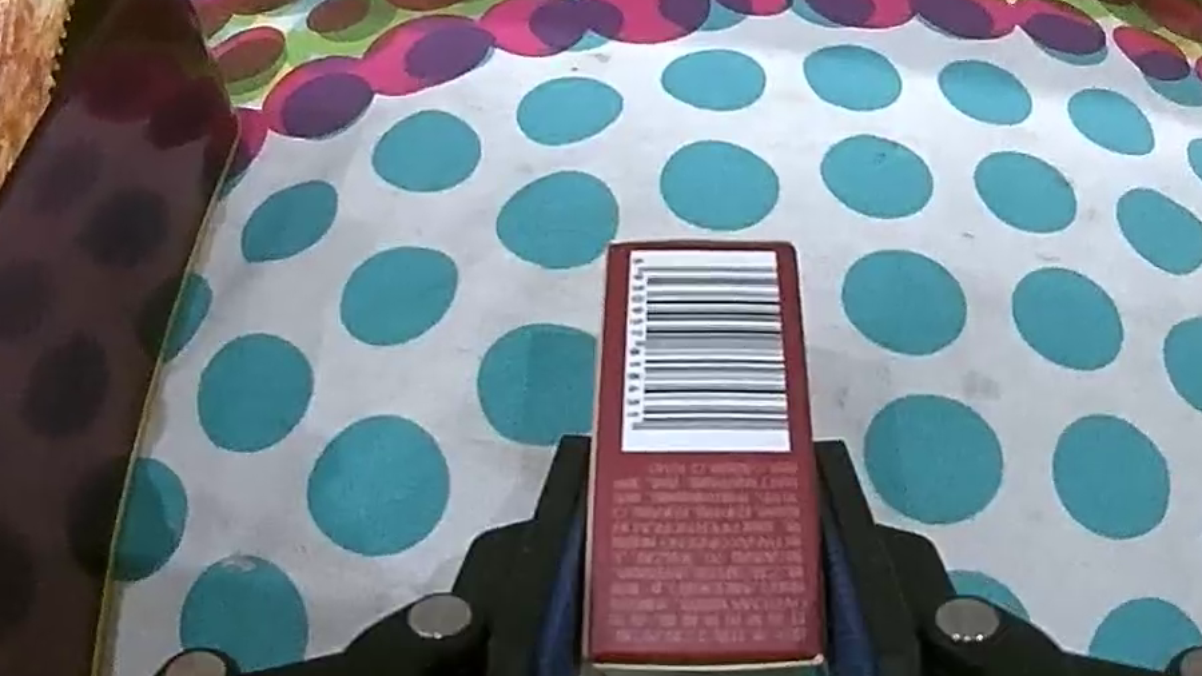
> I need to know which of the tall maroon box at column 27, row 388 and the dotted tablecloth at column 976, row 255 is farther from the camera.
dotted tablecloth
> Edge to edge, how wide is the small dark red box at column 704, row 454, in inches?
1.0
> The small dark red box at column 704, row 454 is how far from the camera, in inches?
3.9
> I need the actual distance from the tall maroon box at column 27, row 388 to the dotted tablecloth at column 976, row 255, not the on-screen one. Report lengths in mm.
173
